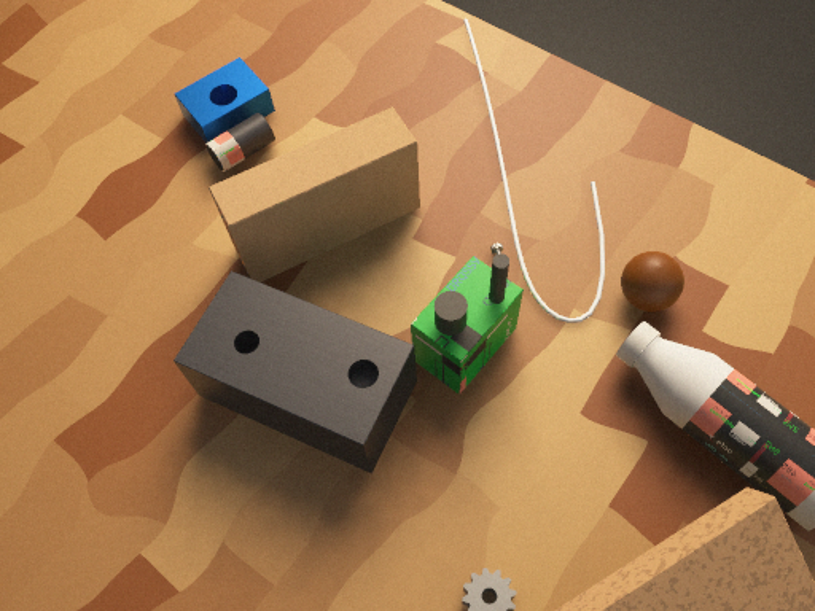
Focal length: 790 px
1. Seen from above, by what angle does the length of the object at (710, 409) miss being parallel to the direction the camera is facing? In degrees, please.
41
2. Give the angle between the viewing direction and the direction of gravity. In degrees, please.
28
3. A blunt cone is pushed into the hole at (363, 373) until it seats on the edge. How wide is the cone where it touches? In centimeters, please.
1.9
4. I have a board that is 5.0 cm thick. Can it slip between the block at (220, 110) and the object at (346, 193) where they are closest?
yep
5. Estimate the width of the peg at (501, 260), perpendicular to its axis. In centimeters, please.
1.0
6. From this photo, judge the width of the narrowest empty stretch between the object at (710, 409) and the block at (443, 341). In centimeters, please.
7.0
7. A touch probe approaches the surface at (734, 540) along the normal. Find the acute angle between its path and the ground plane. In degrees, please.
59
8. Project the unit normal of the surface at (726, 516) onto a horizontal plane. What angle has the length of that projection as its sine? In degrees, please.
58
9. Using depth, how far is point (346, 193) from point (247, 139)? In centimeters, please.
12.4
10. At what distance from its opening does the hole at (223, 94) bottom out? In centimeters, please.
1.8
